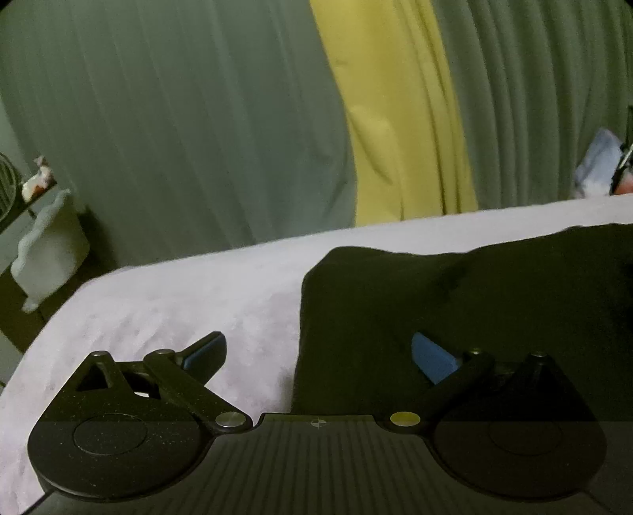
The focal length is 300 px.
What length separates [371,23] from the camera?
595 millimetres

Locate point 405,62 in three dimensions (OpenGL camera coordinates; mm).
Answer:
(234, 567, -651)

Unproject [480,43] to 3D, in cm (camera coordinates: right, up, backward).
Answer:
(49.0, 69.0, -61.1)

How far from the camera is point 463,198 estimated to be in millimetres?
926

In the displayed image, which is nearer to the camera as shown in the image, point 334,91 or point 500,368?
point 500,368

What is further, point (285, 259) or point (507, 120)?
point (507, 120)

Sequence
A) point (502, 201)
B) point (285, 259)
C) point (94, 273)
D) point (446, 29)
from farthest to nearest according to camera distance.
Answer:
point (94, 273) → point (502, 201) → point (446, 29) → point (285, 259)

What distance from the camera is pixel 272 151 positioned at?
0.875 m

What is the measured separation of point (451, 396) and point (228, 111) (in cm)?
96.8

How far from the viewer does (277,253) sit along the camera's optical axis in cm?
39.0

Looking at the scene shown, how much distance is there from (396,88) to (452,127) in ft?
0.774

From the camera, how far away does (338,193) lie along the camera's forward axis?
89.3 centimetres

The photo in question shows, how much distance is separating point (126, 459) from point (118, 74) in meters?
1.246

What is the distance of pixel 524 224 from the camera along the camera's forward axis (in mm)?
307

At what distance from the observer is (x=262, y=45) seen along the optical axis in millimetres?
665

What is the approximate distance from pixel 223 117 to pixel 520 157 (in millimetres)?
1026

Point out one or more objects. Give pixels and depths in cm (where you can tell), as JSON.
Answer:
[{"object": "yellow panel", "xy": [396, 119], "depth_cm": 73.3}, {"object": "pale lilac bed cover", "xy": [190, 293], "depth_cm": 36.2}, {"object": "white frilled bin", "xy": [48, 246]}]

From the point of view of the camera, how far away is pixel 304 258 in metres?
0.365
